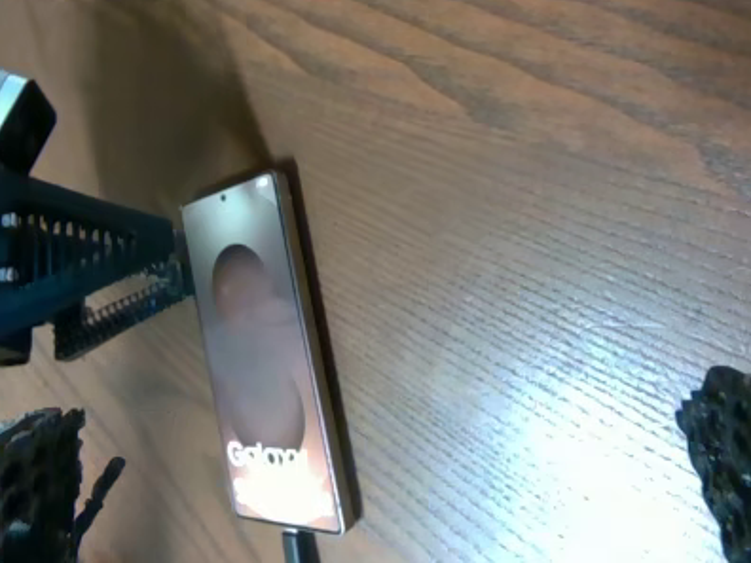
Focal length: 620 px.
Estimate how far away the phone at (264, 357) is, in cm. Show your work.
True size ≈ 15.7 cm
Opposite edges: (234, 186), (295, 526)
Size in the image = sqrt((295 - 234)^2 + (526 - 186)^2) = 345 px
Depth = focal length * true size / size in the image = 620 * 15.7 / 345 = 28.2 cm
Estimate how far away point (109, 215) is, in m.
0.246
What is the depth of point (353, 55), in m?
0.254
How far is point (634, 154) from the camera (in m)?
0.189
